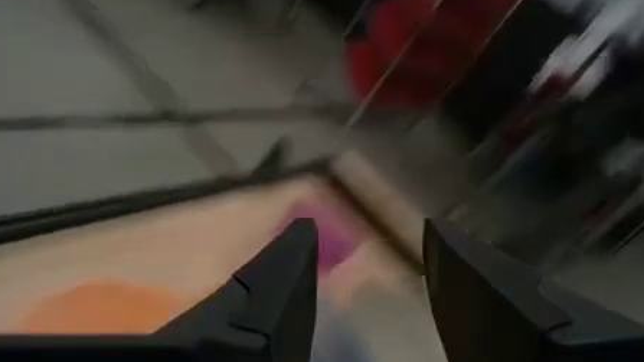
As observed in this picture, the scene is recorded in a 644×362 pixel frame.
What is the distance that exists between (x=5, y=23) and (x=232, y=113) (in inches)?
42.27

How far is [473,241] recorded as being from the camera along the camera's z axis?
92mm

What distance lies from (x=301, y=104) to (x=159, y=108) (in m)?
1.132

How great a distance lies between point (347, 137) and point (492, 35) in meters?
1.573

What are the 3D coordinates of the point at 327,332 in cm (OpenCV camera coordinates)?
(0.7, 17.1, 53.8)

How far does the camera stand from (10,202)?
54.52 inches

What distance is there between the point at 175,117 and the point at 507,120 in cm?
270.3

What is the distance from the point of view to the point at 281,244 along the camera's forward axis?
90mm

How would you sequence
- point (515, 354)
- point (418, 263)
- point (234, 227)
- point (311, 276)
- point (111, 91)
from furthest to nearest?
point (111, 91)
point (418, 263)
point (234, 227)
point (311, 276)
point (515, 354)

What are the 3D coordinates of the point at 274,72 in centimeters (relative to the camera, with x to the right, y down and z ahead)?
(-33.2, -75.8, 324.4)

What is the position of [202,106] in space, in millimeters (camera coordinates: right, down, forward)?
(-608, -383, 2373)

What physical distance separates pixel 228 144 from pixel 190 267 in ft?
5.763

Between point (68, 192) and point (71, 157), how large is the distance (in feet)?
0.575

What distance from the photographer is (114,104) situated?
200.1cm

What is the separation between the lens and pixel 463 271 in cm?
8.3

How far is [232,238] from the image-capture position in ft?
2.045

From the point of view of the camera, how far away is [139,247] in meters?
0.523

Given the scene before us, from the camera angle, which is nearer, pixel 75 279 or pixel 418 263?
pixel 75 279

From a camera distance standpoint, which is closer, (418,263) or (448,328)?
(448,328)

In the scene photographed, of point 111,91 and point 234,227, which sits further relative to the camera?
point 111,91

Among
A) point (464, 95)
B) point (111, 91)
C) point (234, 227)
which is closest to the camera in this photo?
point (234, 227)

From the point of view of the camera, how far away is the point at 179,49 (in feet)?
8.882

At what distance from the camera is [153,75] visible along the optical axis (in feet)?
7.699
